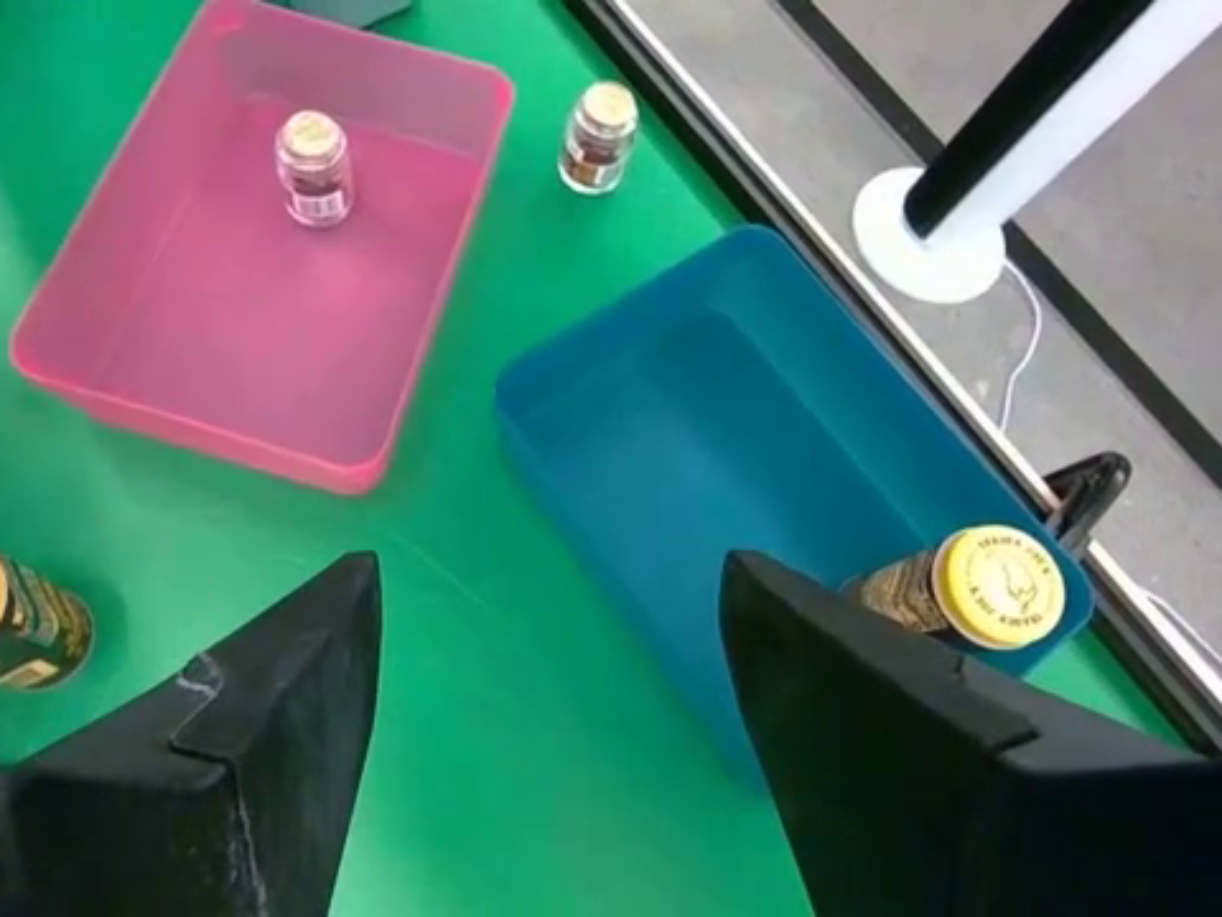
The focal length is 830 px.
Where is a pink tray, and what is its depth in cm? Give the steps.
Location: (255, 345)
Endpoints: (105, 175), (445, 297)
Apparent size = √((445 − 105)² + (297 − 175)²) = 361 px
Real size ≈ 19.1 cm
Depth = focal length × real size ÷ apparent size = 830 × 19.1 ÷ 361 = 43.9 cm
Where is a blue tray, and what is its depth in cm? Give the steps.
Location: (752, 485)
Endpoints: (612, 587), (900, 364)
Apparent size = √((900 − 612)² + (587 − 364)²) = 364 px
Real size ≈ 18.8 cm
Depth = focal length × real size ÷ apparent size = 830 × 18.8 ÷ 364 = 42.9 cm
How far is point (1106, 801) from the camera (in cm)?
5.4
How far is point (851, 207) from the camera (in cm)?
161.1
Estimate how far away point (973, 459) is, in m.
0.407
